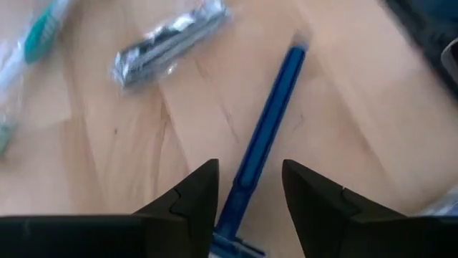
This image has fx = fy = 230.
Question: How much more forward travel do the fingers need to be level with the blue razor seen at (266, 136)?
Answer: 0.9 centimetres

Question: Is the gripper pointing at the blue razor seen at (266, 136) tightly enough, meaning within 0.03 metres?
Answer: yes

